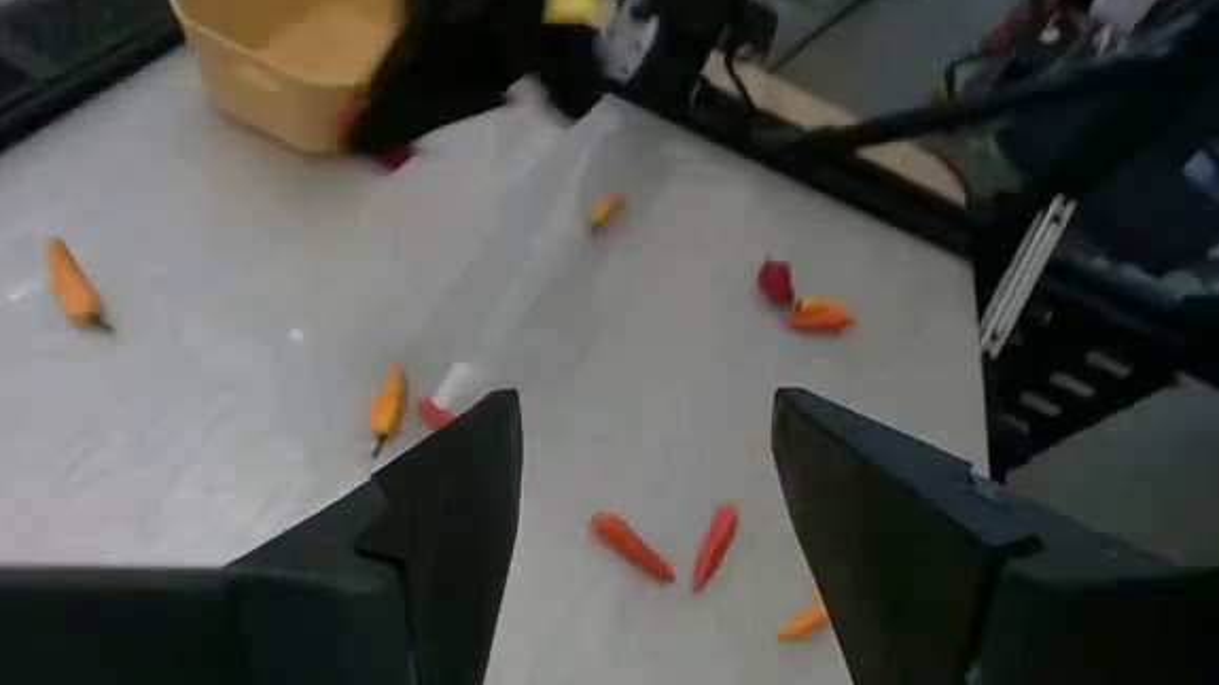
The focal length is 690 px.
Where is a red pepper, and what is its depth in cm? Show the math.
Position in the image: (723, 529)
Edges: (695, 591), (733, 506)
Size in the image = √((733 - 695)² + (591 - 506)²) = 93 px
Real size ≈ 5.7 cm
Depth = focal length · real size / size in the image = 690 · 5.7 / 93 = 42.3 cm
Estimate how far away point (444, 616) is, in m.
0.070
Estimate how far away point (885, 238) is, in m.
0.674
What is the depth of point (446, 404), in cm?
42.7
